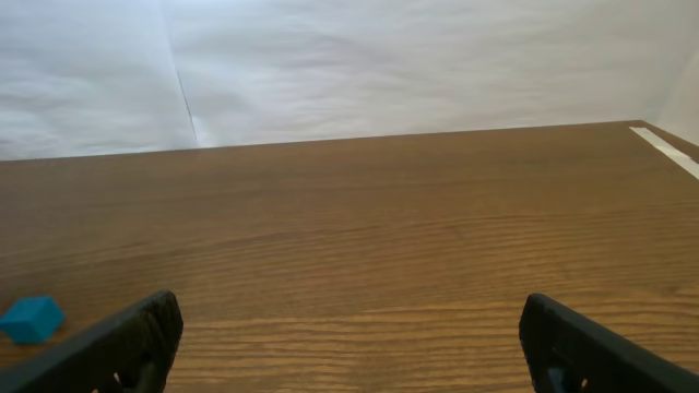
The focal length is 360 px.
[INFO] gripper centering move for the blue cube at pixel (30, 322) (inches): left 10.3, then down 6.0
